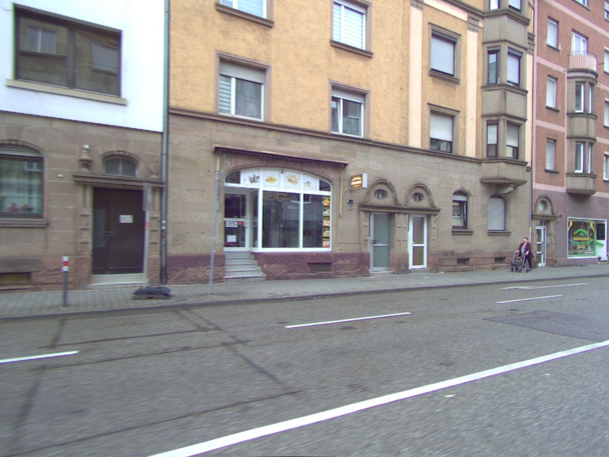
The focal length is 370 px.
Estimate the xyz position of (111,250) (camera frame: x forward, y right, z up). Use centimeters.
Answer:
(1016, -532, -59)

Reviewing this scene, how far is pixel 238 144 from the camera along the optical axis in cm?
1169

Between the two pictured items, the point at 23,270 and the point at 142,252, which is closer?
the point at 23,270

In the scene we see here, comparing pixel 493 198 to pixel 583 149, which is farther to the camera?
pixel 583 149

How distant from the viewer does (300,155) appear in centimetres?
1265

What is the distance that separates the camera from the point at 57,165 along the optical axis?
30.1 ft

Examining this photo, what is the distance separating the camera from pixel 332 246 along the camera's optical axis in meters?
13.6

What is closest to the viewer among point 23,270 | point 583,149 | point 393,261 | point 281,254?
point 23,270

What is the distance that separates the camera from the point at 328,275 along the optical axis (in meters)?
13.3

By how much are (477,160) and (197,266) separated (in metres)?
13.7

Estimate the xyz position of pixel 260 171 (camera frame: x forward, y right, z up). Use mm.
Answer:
(12265, -1465, 1801)

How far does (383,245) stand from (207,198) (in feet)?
24.8

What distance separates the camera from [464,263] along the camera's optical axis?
56.3 feet

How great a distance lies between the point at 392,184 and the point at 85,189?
10.7m

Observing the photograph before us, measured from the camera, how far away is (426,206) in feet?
51.5

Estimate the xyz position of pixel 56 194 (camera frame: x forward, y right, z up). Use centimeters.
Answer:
(917, -618, 81)

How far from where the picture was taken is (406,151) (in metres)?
15.5

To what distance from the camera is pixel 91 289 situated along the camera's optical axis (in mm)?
9102

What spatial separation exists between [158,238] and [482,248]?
47.7 ft

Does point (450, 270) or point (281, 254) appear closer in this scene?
point (281, 254)

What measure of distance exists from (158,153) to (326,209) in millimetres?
5955

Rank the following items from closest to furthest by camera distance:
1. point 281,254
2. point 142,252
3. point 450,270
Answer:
point 142,252 < point 281,254 < point 450,270

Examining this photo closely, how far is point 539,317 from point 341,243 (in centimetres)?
735
